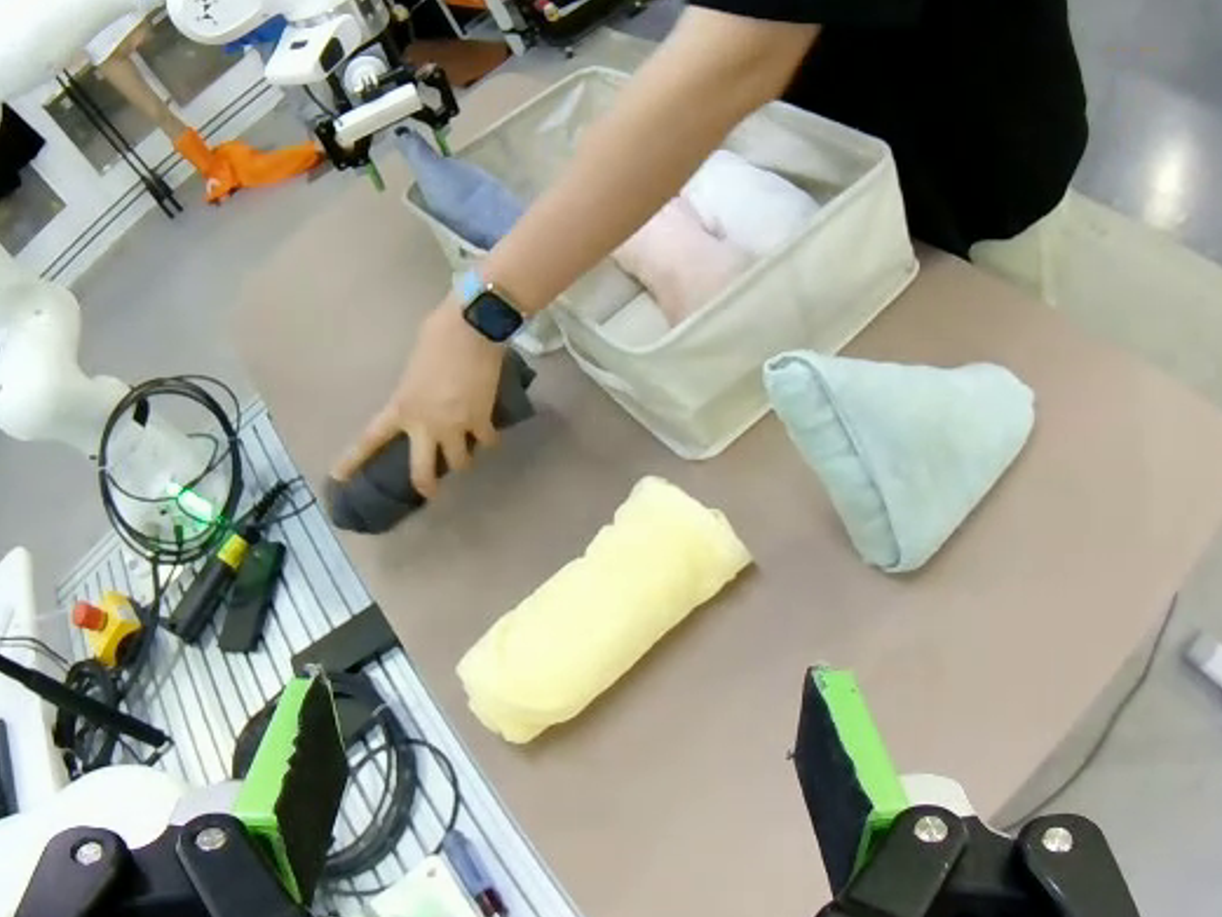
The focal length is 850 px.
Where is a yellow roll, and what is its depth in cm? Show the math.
Pixel: (667, 552)
Endpoints: (485, 725), (708, 509)
Size in pixels = √((708 − 485)² + (725 − 509)²) = 310 px
Actual size ≈ 21.9 cm
Depth = focal length × actual size / size in pixels = 850 × 21.9 / 310 = 60.0 cm
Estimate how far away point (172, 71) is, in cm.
356.4
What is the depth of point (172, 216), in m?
3.782
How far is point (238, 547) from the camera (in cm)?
105.7
